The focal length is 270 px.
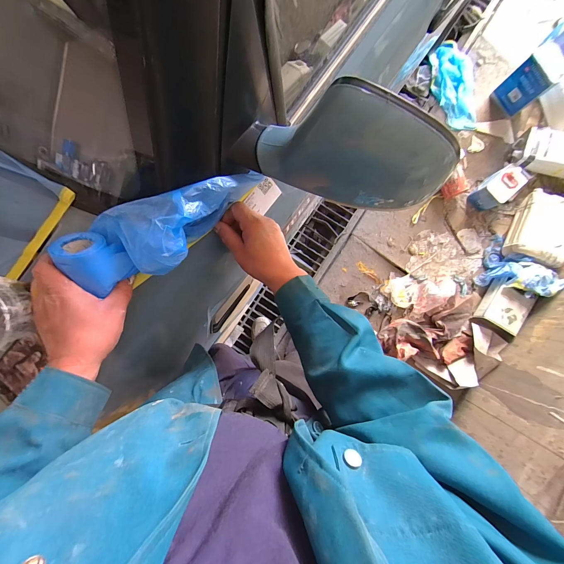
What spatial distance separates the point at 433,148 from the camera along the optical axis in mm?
335

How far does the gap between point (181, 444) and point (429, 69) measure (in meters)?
1.898

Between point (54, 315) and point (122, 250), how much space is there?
0.362 ft

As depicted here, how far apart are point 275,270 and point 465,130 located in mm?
1616

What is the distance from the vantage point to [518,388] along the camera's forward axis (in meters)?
1.116

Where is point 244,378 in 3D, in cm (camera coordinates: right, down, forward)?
(-5.1, 13.0, 37.0)

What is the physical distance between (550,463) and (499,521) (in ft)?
3.352

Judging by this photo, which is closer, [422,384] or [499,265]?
[422,384]

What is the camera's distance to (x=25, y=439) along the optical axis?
293 millimetres

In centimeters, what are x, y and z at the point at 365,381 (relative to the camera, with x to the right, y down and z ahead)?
(10.0, 11.9, 32.7)

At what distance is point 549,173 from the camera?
1.371 m

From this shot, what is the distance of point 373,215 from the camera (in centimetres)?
139.5

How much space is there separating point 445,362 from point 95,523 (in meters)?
1.446

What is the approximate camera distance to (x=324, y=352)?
0.364 m

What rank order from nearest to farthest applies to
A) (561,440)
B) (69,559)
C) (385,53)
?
(69,559)
(385,53)
(561,440)

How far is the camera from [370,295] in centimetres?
139.2

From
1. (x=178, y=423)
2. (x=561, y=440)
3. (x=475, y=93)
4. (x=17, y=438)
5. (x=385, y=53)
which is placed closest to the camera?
(x=178, y=423)

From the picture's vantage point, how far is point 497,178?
4.220 ft

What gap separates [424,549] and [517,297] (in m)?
1.458

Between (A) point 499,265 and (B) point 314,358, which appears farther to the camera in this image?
(A) point 499,265

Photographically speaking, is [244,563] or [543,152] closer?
[244,563]

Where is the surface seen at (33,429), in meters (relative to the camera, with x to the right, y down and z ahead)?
(-0.266, 0.158, 0.295)

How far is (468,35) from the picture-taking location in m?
1.440
